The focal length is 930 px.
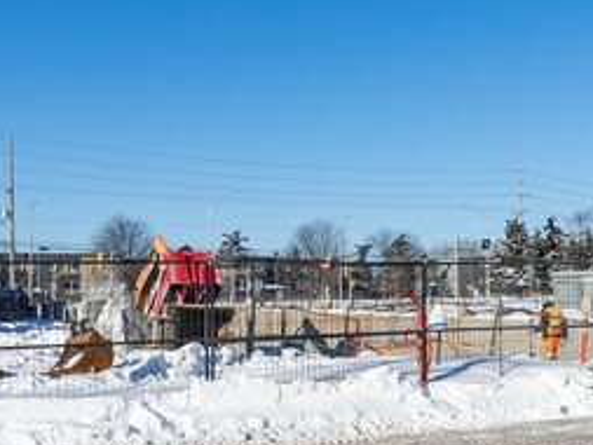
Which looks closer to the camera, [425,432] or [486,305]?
[425,432]

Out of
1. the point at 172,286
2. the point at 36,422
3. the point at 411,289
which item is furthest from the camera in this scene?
the point at 172,286

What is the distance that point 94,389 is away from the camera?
13.0 m

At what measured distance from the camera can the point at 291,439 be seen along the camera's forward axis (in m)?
11.4

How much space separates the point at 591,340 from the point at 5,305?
17926 mm

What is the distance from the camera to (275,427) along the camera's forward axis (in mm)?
11842

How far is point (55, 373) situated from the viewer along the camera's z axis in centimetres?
1445

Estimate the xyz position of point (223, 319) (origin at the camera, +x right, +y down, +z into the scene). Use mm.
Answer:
(-1588, 2119, 20024)

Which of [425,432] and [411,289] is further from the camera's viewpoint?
[411,289]

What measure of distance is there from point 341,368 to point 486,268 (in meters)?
3.88

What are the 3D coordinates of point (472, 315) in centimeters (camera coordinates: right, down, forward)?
(395, 212, 2131)

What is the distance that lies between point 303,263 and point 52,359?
6.60m

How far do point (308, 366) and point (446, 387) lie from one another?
7.34ft

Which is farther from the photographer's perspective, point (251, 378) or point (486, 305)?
point (486, 305)

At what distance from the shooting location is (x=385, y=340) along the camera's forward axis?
22.9 m

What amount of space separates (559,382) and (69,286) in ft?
43.9

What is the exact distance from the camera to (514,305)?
22257 mm

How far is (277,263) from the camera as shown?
47.9 feet

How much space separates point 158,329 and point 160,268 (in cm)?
142

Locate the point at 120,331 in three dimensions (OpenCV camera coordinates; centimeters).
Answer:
(-402, 250, 2095)

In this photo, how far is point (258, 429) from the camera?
460 inches

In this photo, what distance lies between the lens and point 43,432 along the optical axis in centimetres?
1043

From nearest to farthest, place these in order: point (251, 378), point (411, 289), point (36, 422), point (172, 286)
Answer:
1. point (36, 422)
2. point (251, 378)
3. point (411, 289)
4. point (172, 286)
